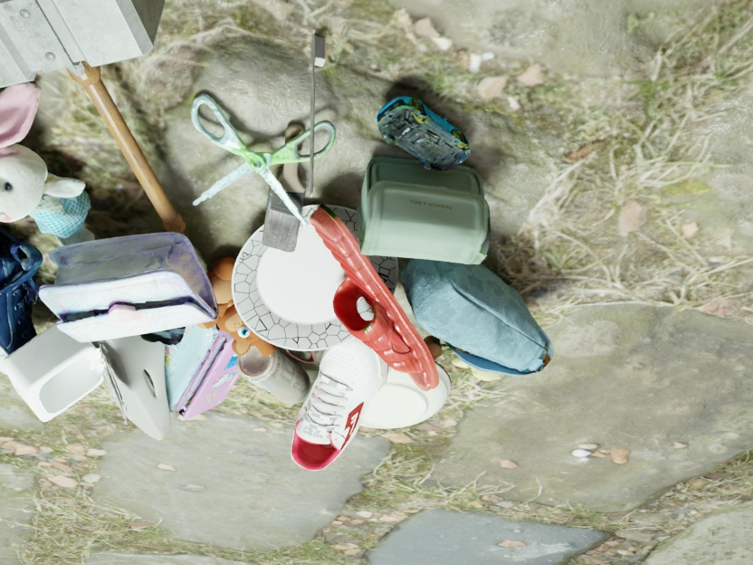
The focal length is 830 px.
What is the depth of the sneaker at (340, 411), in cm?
107.1
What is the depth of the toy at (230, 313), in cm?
96.6
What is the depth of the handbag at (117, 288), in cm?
87.8
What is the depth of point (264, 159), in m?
0.81
